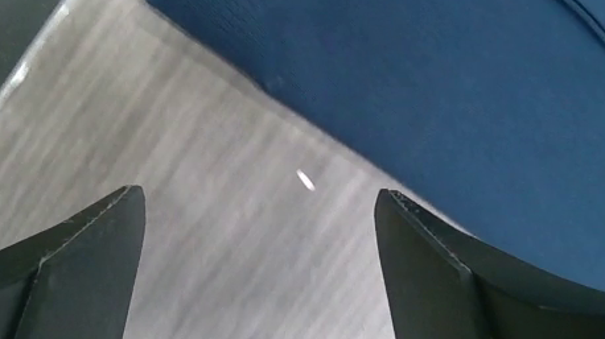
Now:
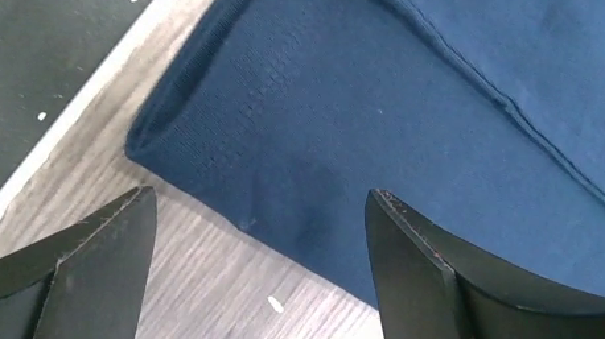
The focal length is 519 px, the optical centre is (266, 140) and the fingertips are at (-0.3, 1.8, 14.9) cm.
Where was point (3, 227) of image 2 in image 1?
[28, 84]
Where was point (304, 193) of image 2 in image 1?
[331, 54]
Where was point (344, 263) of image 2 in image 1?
[374, 133]
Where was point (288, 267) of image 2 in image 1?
[318, 140]
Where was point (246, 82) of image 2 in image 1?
out of view
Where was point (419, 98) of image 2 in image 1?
out of view
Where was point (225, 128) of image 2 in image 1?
out of view
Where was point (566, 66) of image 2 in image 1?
out of view
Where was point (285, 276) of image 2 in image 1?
[315, 150]
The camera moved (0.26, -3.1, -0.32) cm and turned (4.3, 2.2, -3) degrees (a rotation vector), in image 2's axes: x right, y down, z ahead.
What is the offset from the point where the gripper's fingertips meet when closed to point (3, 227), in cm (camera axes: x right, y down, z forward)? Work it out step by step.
In image 1: (28, 84)
Lens distortion: small
With the camera's turn undone = (28, 84) rotated by (-4.3, -2.2, 3) degrees = (7, 109)
Shift in y = 109 - 227 = -118 px
Pixels from centre = 109 - 140 = -31 px
Depth = (focal length * move down - pixels from centre * move ahead) / shift = (519 * (-3.1) - (-31) * (-0.32)) / (-118) = (-1608.9 - 9.92) / (-118) = -1618.82 / (-118) = 13.7 cm
Right of the camera = (x - centre x) * depth / focal length = (3 - 266) * 13.7 / 519 = -6.9 cm
Down from the camera = (y - centre y) * depth / focal length = (227 - 140) * 13.7 / 519 = 2.3 cm
From the fingertips = (right, down, depth) - fingertips = (-6.9, 2.3, 13.7) - (-0.3, 1.8, 14.9) = (-6.6, 0.5, -1.2) cm
Would closing now pinch that exact spot? no
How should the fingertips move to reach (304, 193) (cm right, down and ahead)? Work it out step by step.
In image 1: (331, 54)
Lens distortion: small
With the camera's turn undone = (331, 54) rotated by (-4.3, -2.2, 3) degrees = (314, 97)
Shift in y = 97 - 193 = -96 px
Pixels from centre = 97 - 140 = -43 px
Depth = (focal length * move down - pixels from centre * move ahead) / shift = (519 * (-3.1) - (-43) * (-0.32)) / (-96) = (-1608.9 - 13.76) / (-96) = -1622.66 / (-96) = 16.9 cm
Right of the camera = (x - centre x) * depth / focal length = (304 - 266) * 16.9 / 519 = 1.2 cm
Down from the camera = (y - centre y) * depth / focal length = (193 - 140) * 16.9 / 519 = 1.7 cm
From the fingertips = (right, down, depth) - fingertips = (1.2, 1.7, 16.9) - (-0.3, 1.8, 14.9) = (1.5, -0.1, 2.0) cm
Would closing now pinch that exact spot? maybe
